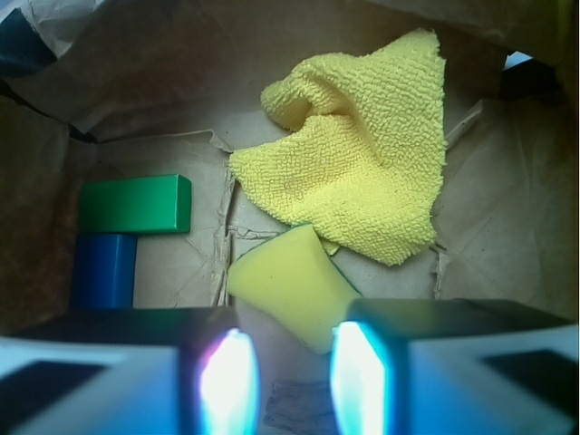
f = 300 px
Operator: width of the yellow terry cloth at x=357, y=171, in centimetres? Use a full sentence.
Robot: The true width of the yellow terry cloth at x=357, y=171 is 8.2 centimetres.
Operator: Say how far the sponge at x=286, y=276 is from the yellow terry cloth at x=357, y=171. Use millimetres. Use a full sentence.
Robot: The sponge at x=286, y=276 and the yellow terry cloth at x=357, y=171 are 59 millimetres apart.
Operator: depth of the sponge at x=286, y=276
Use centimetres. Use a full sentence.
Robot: The estimated depth of the sponge at x=286, y=276 from the camera is 13.2 centimetres.
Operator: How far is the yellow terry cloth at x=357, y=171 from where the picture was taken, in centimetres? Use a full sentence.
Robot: The camera is separated from the yellow terry cloth at x=357, y=171 by 13.9 centimetres.
